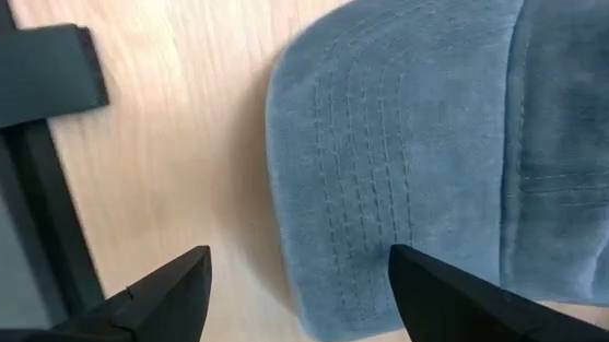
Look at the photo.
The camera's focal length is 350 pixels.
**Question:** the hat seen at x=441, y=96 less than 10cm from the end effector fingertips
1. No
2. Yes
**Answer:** 2.

